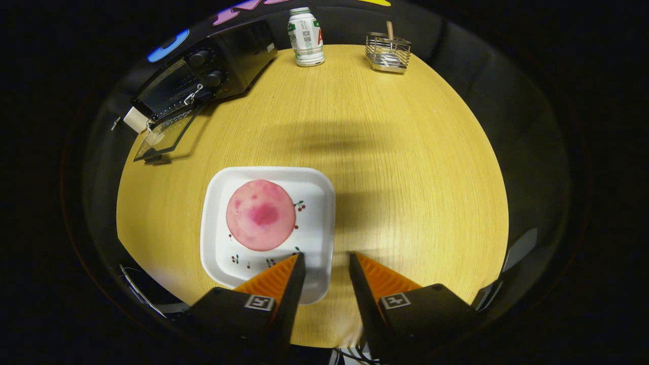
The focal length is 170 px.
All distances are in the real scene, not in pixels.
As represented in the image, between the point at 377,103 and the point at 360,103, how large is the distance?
2.6cm

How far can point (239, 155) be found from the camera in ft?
0.66

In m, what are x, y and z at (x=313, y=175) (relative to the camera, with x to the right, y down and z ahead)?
(-0.016, -0.016, 0.172)

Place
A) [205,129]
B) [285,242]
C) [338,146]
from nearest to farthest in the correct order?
1. [285,242]
2. [338,146]
3. [205,129]

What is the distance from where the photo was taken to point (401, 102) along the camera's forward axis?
0.667 ft

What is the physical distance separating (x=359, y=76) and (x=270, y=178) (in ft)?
0.83

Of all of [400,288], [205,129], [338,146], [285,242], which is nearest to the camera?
[400,288]

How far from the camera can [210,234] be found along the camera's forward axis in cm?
16.2

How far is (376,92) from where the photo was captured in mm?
213

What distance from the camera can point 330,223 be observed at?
0.531ft

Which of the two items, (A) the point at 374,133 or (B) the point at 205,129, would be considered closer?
(A) the point at 374,133

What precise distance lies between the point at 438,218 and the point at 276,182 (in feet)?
0.62

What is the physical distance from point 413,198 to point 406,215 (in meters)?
0.02

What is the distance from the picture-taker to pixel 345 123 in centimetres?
19.8

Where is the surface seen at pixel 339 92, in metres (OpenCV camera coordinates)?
(0.017, -0.174, 0.218)

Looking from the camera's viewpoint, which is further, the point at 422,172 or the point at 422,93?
the point at 422,93

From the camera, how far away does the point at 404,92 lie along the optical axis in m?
0.21

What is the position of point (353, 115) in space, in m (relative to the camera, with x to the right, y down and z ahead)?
(0.033, -0.113, 0.201)

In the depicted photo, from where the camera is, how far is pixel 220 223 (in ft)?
0.57

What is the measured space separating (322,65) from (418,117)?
9.34 inches

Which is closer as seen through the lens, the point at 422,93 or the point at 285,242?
the point at 285,242

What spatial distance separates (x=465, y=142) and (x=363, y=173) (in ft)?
0.58

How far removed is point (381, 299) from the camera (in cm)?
6.6
